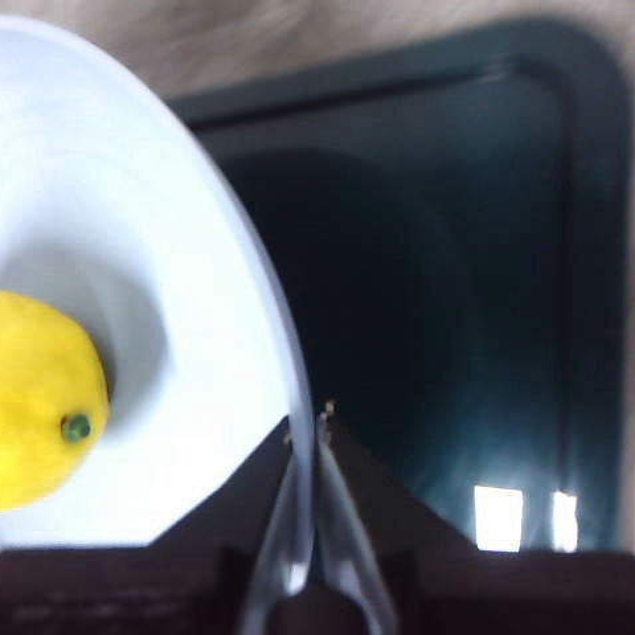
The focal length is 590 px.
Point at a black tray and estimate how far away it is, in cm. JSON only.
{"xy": [431, 188], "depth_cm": 15.7}
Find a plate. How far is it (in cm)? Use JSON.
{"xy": [40, 177], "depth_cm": 17.4}
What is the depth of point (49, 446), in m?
0.16
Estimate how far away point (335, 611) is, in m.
0.07
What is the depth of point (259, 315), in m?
0.15
